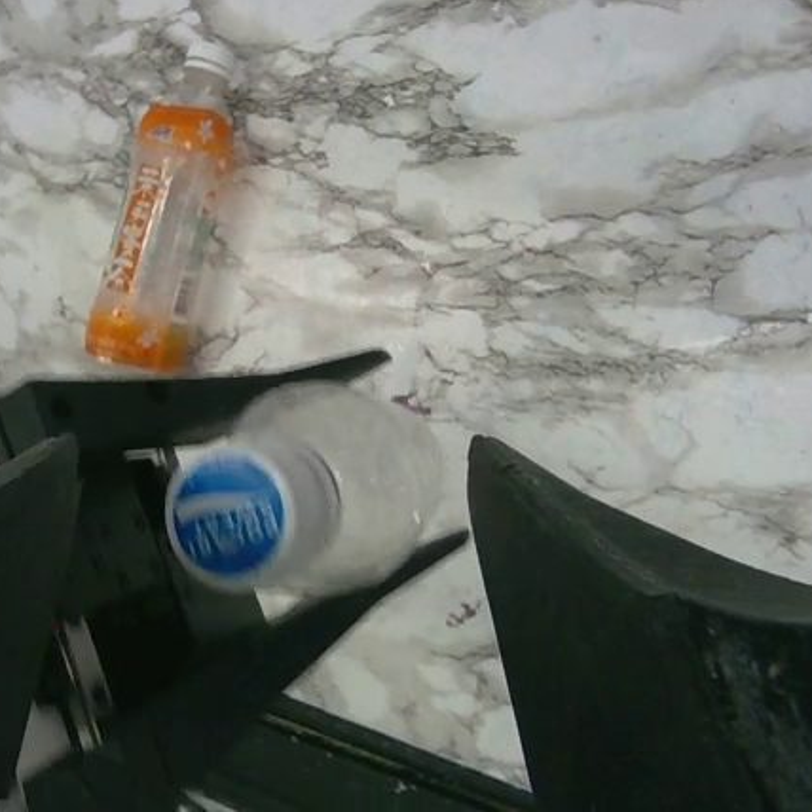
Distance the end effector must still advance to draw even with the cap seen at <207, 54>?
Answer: 38.1 centimeters
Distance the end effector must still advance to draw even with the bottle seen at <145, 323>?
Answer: 24.5 centimeters
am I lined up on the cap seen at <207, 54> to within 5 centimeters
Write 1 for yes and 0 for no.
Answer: 0
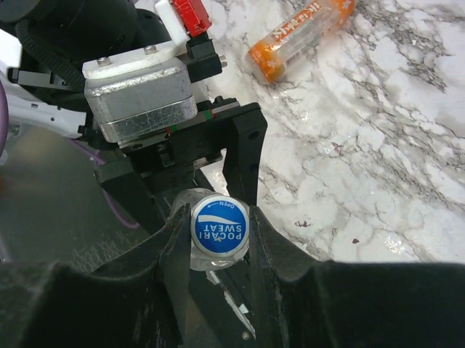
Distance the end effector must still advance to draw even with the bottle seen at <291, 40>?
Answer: 36.2 centimeters
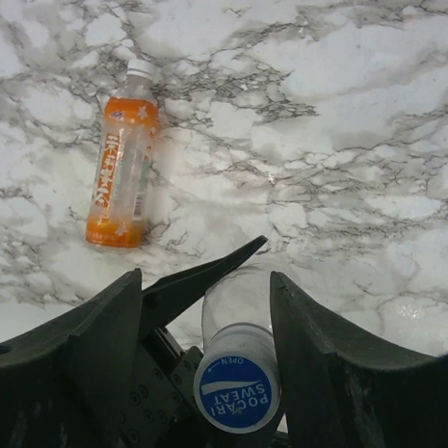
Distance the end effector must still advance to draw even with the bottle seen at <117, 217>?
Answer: 21.2 centimeters
